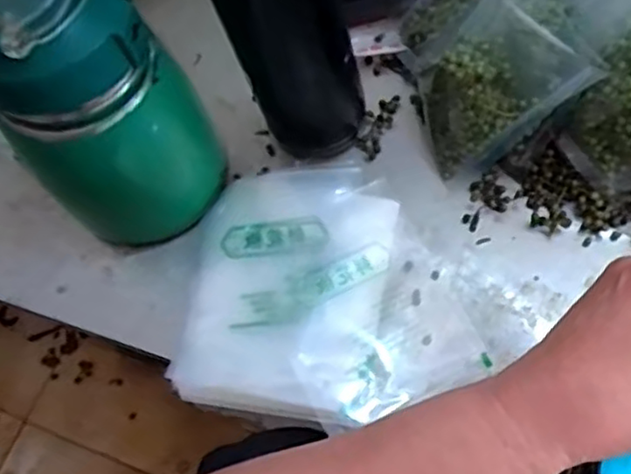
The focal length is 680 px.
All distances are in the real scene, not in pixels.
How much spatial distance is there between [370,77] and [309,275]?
0.16 metres

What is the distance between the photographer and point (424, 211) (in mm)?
449

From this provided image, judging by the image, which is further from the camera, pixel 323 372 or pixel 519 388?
pixel 323 372

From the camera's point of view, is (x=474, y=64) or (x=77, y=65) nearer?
(x=77, y=65)

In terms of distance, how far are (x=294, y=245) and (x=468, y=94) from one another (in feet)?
0.47

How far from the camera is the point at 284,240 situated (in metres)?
0.45

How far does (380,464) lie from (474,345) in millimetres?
159

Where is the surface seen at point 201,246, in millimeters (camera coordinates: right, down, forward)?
(-72, 7, 461)

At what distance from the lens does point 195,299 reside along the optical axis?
443mm

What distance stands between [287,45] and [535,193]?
0.18m

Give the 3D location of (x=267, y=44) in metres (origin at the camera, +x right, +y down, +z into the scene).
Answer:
(-0.025, -0.106, 0.399)

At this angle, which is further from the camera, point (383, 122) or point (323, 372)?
point (383, 122)

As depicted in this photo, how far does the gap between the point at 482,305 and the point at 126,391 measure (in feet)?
2.06

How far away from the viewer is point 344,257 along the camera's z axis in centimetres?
43.1

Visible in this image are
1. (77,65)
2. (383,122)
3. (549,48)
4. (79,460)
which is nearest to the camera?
(77,65)

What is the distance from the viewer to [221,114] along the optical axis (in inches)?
20.54

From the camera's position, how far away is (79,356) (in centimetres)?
95.4

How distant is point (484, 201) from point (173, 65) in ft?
0.68

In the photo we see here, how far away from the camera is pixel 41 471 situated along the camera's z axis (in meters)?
0.90

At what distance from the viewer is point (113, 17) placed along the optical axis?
35.2 cm

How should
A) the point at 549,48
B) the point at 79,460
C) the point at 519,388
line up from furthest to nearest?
the point at 79,460
the point at 549,48
the point at 519,388

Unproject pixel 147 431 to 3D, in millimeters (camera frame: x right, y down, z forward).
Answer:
(-217, 255, 916)

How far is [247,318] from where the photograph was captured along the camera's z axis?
0.43 meters
